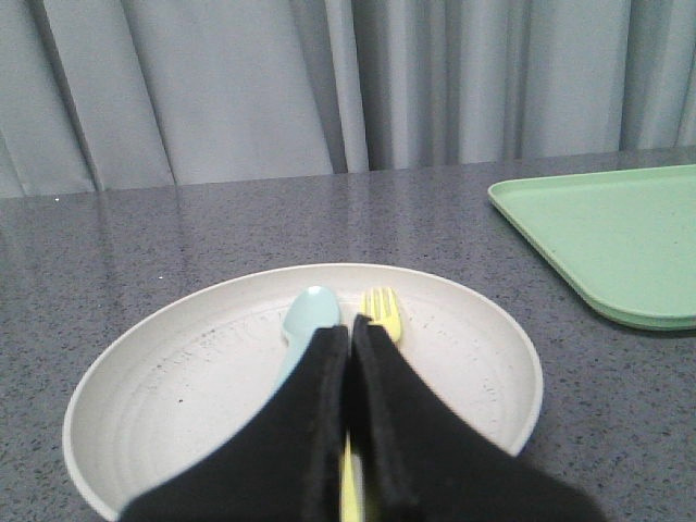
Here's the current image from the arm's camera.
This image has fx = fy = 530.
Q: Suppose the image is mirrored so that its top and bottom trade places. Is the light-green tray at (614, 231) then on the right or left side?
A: Right.
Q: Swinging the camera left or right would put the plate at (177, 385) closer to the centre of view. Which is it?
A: Left.
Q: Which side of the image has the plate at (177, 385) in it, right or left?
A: Left.
